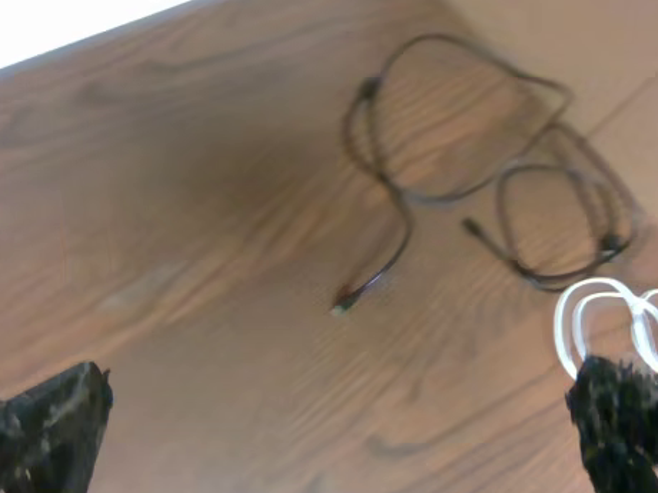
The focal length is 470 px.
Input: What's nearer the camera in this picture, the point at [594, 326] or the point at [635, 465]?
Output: The point at [635, 465].
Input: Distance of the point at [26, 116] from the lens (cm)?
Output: 49.1 cm.
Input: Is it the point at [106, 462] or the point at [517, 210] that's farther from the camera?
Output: The point at [517, 210].
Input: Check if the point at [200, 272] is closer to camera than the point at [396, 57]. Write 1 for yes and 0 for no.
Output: 1
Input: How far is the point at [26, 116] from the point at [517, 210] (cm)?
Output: 54.0 cm.
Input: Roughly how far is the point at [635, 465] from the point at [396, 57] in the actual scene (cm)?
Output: 56.7 cm.
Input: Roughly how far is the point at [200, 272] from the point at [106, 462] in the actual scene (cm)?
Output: 17.6 cm.
